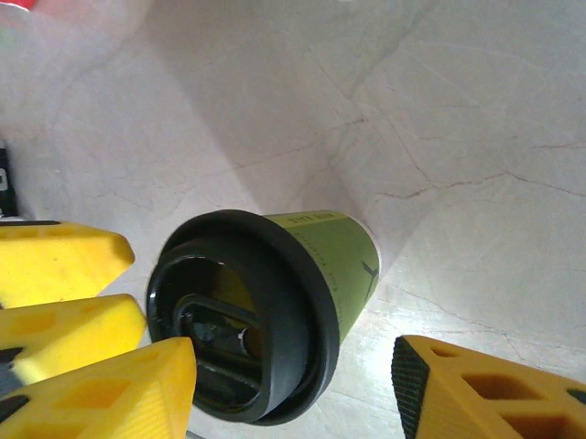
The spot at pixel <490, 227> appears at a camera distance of 189 mm.
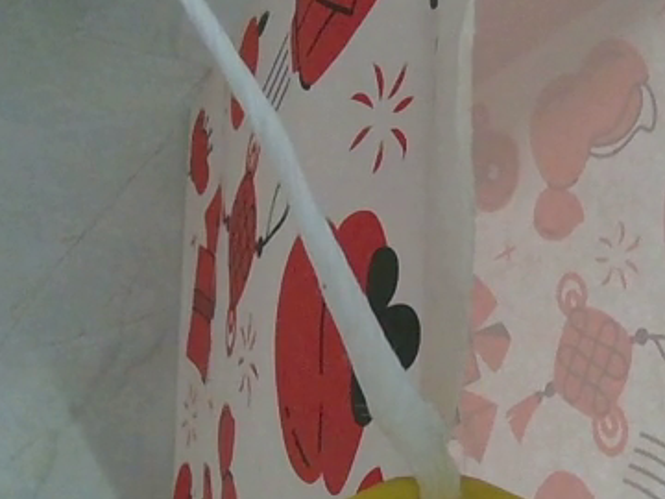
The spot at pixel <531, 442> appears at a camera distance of 307 mm.
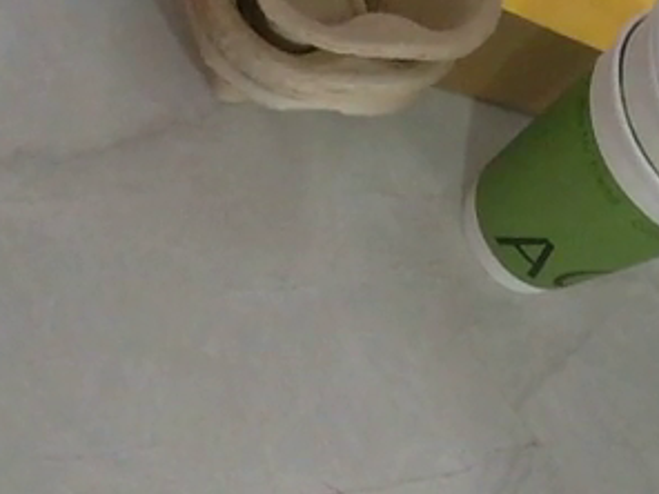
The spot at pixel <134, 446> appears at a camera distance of 292 mm.
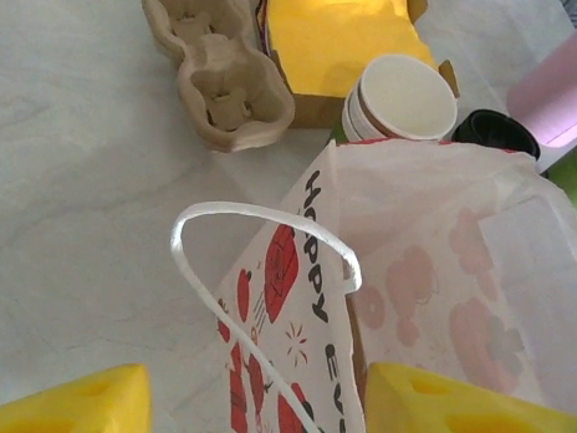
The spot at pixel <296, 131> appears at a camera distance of 544 mm.
